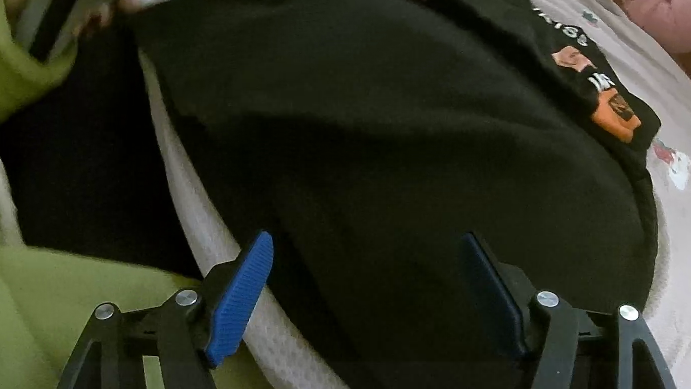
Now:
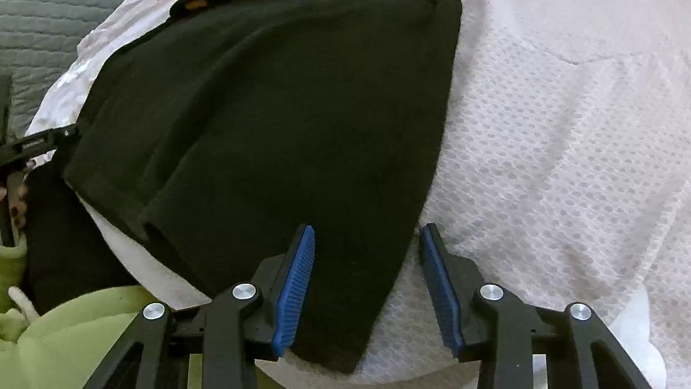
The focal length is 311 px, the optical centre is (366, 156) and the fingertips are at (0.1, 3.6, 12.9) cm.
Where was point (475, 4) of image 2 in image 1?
[660, 247]
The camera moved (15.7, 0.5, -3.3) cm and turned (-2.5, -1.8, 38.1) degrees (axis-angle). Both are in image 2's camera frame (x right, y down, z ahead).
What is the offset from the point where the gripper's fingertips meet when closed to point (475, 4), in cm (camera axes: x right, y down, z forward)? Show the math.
In image 1: (660, 247)
Lens distortion: too large to triangulate
Depth ≈ 18.4 cm
Right of the camera ≈ 7.4 cm
Down from the camera ≈ -10.3 cm
Offset = (right, down, depth) - fingertips = (7.4, -10.3, 18.4) - (0.1, 3.6, 12.9) = (7.3, -13.9, 5.5) cm
Between the fingers? no
